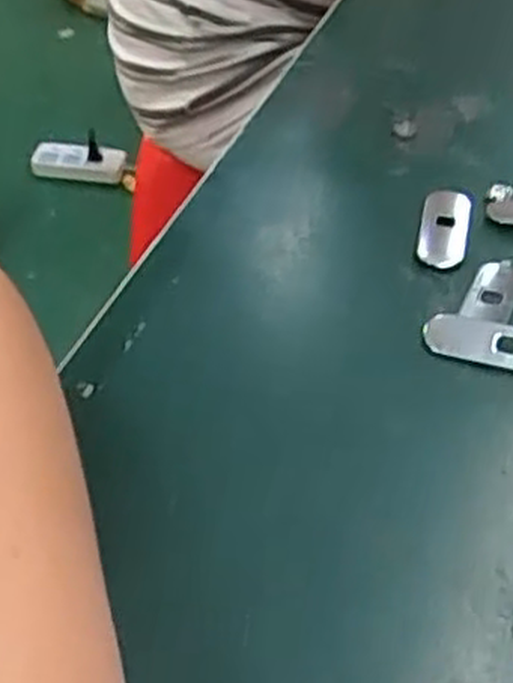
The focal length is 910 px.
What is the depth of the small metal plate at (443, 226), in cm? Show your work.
Edge pixels: (450, 190), (437, 271)
Physical span: about 3.4 cm
Apparent span = sqrt((450 - 437)^2 + (271 - 190)^2) = 82 px
Distance = focal length * physical span / apparent span = 910 * 3.4 / 82 = 37.7 cm
